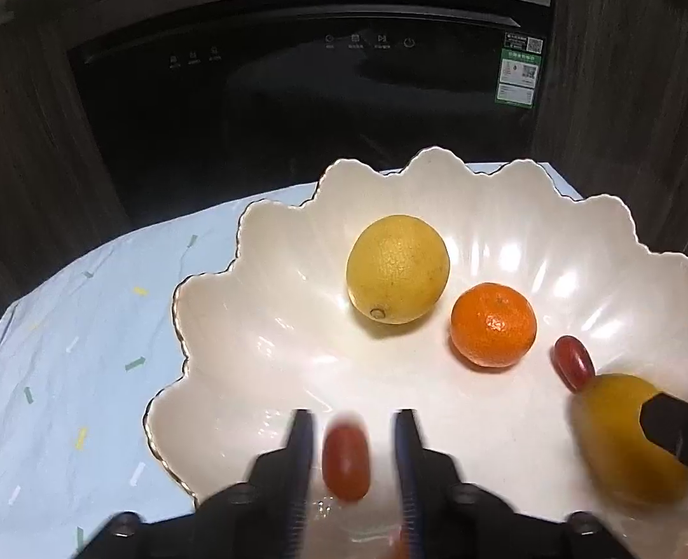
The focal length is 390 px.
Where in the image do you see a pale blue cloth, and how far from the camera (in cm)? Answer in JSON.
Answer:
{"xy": [60, 384], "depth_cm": 19.9}

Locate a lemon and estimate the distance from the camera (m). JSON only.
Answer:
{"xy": [398, 278], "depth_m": 0.187}

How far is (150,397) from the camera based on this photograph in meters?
0.196

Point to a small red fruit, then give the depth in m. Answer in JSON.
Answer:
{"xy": [346, 462], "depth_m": 0.101}

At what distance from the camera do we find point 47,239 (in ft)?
1.443

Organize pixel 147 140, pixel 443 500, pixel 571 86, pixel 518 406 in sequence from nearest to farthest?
pixel 443 500
pixel 518 406
pixel 571 86
pixel 147 140

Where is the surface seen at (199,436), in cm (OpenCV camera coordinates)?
(-5.5, 5.8, 13.1)

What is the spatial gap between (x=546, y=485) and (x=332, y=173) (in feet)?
0.663

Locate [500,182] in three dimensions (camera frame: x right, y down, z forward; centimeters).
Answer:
(9.9, -6.4, 23.1)

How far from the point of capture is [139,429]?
0.595ft

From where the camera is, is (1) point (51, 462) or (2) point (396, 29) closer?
(1) point (51, 462)

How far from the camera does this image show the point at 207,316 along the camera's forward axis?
0.165m

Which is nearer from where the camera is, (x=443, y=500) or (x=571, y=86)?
(x=443, y=500)

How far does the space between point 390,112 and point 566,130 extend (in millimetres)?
206

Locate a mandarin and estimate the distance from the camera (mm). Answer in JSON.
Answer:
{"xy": [492, 324], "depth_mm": 178}

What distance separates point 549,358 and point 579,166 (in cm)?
32.8

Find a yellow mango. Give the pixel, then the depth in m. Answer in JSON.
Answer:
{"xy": [632, 442], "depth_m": 0.121}

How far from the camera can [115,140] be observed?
467 mm

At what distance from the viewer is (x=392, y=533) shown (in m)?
0.135

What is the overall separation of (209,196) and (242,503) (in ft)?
1.730

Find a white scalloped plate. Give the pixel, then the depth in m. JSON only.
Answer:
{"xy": [243, 336], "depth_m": 0.177}

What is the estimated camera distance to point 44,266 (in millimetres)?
439

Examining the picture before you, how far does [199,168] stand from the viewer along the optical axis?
1.629 ft
